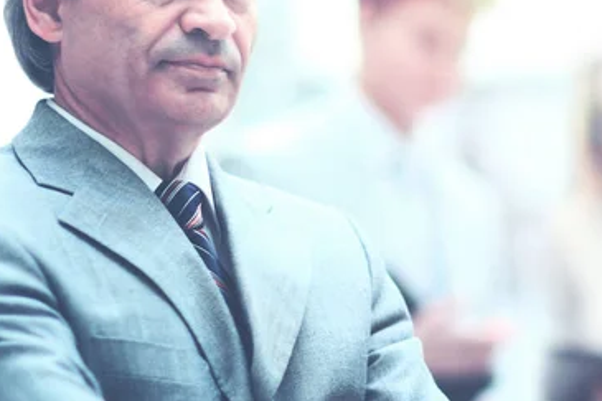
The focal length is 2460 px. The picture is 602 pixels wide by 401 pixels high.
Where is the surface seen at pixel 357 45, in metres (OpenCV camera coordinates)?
(0.13, -0.37, 5.92)

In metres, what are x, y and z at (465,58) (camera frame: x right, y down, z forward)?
(0.40, -0.34, 5.92)

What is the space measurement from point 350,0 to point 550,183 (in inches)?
25.9

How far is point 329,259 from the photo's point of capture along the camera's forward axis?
282cm

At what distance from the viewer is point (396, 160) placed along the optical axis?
5.77 metres

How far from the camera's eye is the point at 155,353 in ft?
7.97

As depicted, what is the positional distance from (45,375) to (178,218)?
42 cm

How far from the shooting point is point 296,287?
8.75 feet

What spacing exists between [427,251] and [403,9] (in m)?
0.58

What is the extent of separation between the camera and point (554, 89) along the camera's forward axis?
5986 millimetres

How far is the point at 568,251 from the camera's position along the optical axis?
6000 millimetres

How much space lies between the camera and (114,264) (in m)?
2.48

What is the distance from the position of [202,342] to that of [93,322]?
13 centimetres

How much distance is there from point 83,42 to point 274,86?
11.1 ft

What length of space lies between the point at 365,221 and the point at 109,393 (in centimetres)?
333

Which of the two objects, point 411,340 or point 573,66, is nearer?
point 411,340

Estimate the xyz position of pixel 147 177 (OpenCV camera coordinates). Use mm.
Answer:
(-165, -25, 2651)

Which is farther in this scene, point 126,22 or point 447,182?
point 447,182

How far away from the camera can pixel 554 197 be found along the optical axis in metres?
5.98

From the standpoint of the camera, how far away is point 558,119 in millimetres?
5973
